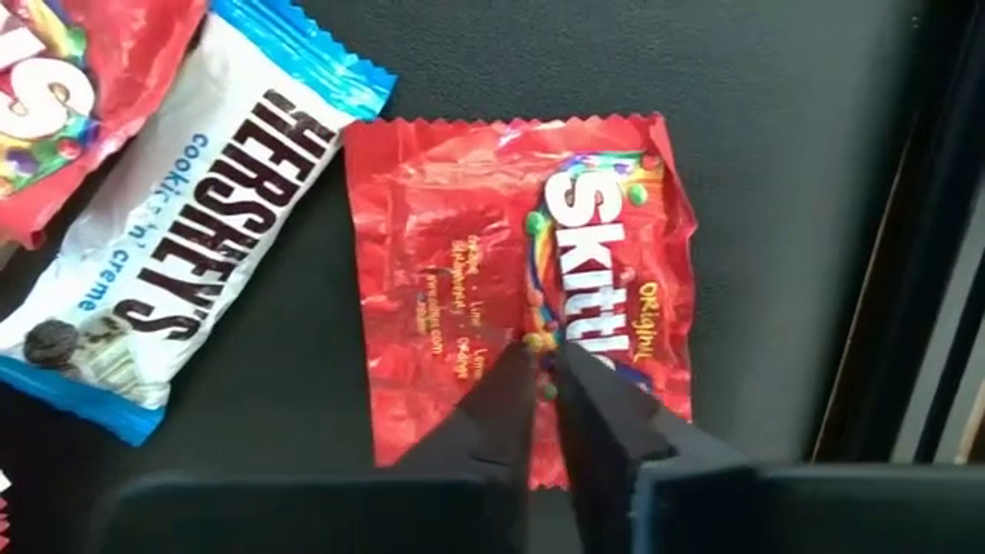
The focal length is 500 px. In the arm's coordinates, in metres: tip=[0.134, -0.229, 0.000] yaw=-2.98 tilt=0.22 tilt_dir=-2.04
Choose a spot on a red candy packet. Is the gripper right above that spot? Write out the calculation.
Red candy packet: at (90, 53)
Where the gripper would land: (546, 355)
Gap right in the image ≈ -0.077 m
Gap up in the image ≈ 0.058 m
Image right, in the arm's axes = (cos(yaw), sin(yaw)) = (cos(-2.98), sin(-2.98)) = (-0.987, -0.161)
Image up, in the arm's axes = (-sin(yaw), cos(yaw)) = (0.161, -0.987)
Move = gap right × image right + gap up × image up = -0.077 × (-0.987, -0.161) + 0.058 × (0.161, -0.987) = (0.085, -0.045) m
Goal = tip + move = (0.134, -0.229) + (0.085, -0.045) = (0.219, -0.274) m
Length of the move = √(0.085² + (-0.045)²) = 0.096 m
Lined up (within 0.02 m)? 0.096 ≥ 0.02, so no
